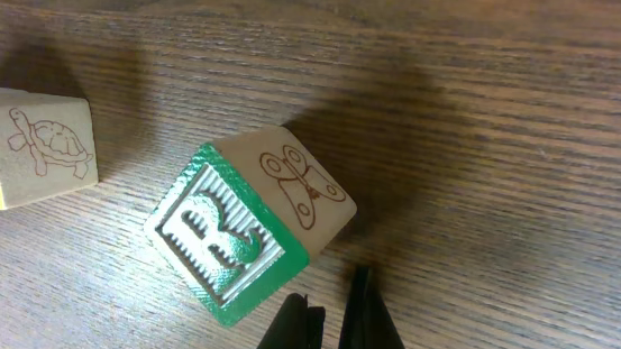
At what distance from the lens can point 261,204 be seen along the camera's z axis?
6.6 centimetres

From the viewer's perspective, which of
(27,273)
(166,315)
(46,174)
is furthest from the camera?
(27,273)

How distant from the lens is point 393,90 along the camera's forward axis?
8.2 cm

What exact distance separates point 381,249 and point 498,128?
0.130 ft

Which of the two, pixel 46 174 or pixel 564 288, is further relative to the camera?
pixel 46 174

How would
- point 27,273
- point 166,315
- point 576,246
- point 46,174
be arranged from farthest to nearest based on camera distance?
point 27,273
point 166,315
point 46,174
point 576,246

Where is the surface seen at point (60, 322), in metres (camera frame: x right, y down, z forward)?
(-0.111, 0.066, 0.160)

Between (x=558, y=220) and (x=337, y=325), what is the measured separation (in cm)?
6.2

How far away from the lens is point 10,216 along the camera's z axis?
15.5 centimetres

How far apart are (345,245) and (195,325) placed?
6.7 cm

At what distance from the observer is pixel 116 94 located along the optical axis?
0.377ft

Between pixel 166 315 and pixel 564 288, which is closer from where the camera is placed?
pixel 564 288

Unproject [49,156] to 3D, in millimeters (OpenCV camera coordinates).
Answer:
(-79, -5, 110)

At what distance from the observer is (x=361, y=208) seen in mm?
92

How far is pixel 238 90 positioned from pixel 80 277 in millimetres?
109

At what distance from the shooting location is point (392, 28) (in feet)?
0.26

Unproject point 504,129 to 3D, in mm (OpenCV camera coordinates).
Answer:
(41, -9, 76)

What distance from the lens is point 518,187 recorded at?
3.04 inches

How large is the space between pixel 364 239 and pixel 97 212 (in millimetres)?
99

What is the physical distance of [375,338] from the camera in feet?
0.21

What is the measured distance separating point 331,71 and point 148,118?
6.1cm

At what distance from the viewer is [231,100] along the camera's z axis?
0.325ft

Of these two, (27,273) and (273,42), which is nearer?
(273,42)
